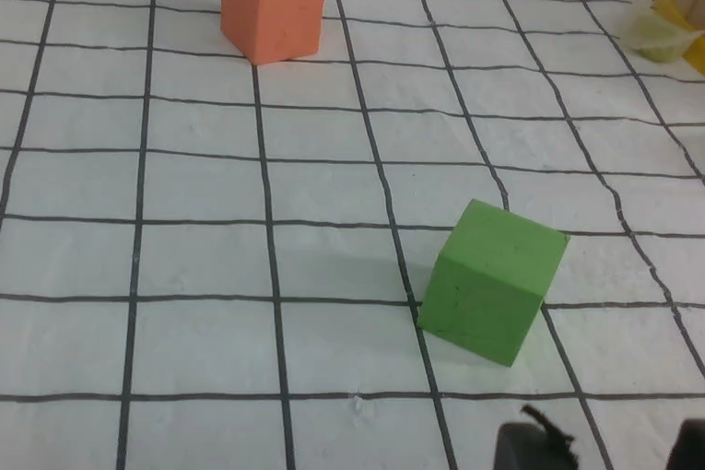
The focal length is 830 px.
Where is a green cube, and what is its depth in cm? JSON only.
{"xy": [493, 282], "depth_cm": 25.2}
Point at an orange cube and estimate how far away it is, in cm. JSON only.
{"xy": [272, 7], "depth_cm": 37.0}
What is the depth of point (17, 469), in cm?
22.6
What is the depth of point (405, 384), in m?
0.263
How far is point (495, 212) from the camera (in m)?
0.272
